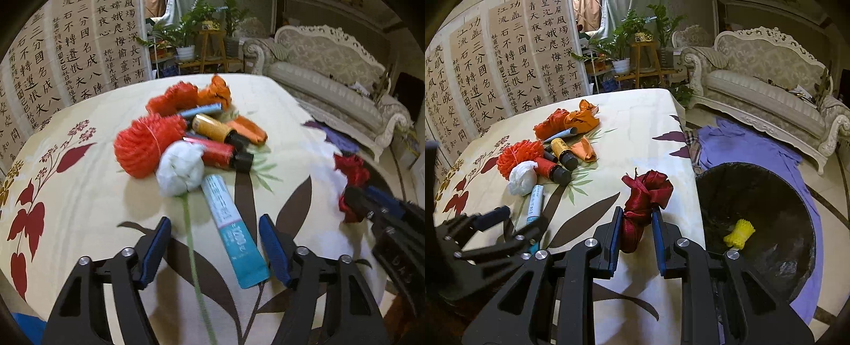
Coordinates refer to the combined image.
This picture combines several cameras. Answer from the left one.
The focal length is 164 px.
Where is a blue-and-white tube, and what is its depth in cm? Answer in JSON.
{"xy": [234, 234], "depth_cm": 11.3}
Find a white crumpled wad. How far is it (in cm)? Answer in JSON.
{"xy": [180, 168], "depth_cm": 12.2}
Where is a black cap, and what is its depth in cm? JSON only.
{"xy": [243, 162], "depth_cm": 14.7}
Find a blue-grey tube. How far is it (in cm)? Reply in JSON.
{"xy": [202, 110], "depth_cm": 19.4}
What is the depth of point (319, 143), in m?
0.190
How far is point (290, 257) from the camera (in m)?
0.071
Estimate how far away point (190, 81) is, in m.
0.336
